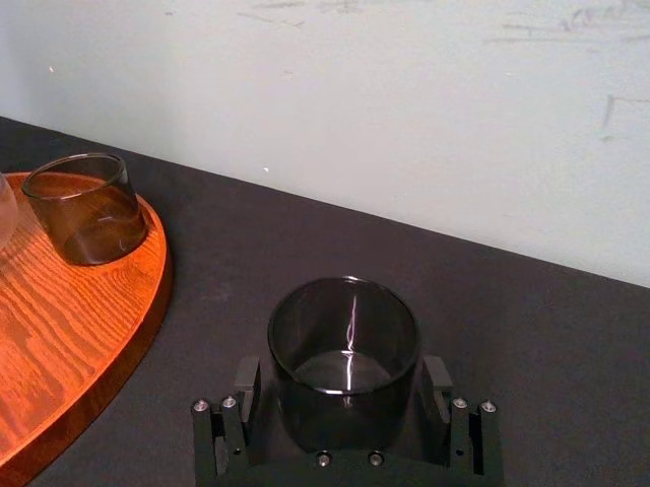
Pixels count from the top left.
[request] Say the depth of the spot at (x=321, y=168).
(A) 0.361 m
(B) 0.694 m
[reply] A
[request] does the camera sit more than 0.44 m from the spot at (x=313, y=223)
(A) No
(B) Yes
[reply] A
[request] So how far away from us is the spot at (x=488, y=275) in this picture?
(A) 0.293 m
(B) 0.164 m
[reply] A
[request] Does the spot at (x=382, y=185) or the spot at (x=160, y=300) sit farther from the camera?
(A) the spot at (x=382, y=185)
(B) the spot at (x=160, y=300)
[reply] A
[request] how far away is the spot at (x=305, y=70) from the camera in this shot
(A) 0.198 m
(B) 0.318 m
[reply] B
